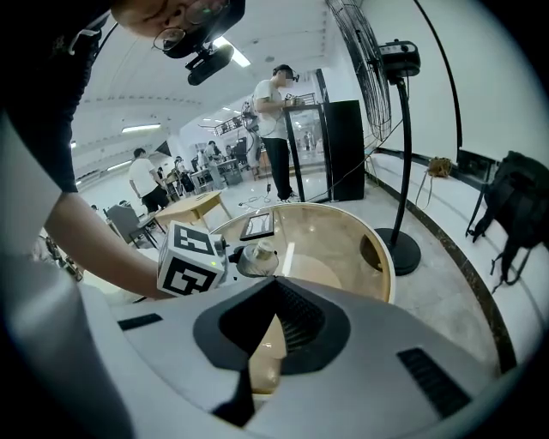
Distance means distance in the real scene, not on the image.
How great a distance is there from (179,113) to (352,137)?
192.49 inches

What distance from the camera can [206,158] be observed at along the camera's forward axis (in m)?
3.313

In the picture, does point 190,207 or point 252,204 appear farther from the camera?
point 252,204

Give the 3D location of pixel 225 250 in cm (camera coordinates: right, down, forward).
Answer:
(-8.6, 6.1, 20.2)

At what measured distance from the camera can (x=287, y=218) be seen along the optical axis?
54.9 centimetres

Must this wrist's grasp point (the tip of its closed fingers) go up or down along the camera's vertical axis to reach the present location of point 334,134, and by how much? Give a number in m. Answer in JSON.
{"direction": "up", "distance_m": 0.842}

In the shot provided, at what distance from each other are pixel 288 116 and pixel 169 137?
5.712 m

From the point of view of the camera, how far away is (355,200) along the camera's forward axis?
4.558 ft

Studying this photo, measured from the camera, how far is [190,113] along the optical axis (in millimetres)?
3190

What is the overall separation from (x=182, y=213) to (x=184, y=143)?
16.009 feet

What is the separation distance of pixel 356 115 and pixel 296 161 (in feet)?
2.499

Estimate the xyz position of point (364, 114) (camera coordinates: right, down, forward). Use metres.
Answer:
(1.562, -1.776, 1.710)

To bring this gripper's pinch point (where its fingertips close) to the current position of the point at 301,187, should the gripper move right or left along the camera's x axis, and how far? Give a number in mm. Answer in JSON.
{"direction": "right", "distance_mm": 259}

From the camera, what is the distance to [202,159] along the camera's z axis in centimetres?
332.9

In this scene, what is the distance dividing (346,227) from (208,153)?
405.6 cm

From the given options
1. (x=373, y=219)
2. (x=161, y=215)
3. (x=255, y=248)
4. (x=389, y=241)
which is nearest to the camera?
(x=255, y=248)

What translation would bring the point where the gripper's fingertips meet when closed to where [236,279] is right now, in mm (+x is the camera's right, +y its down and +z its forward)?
(-54, 46, 70)

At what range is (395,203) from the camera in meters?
1.119

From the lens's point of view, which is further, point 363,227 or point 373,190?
point 373,190

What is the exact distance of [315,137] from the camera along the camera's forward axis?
114.6 cm

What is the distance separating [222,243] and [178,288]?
3.44 inches

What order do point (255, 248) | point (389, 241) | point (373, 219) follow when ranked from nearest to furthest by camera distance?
point (255, 248)
point (389, 241)
point (373, 219)

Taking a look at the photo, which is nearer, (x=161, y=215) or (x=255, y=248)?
(x=255, y=248)

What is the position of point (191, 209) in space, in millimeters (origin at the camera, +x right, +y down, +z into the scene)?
(-745, -37, 1010)

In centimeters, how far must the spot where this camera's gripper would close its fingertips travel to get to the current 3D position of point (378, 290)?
25.2

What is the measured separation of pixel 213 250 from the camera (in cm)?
15.5

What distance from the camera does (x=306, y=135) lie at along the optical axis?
3.687 ft
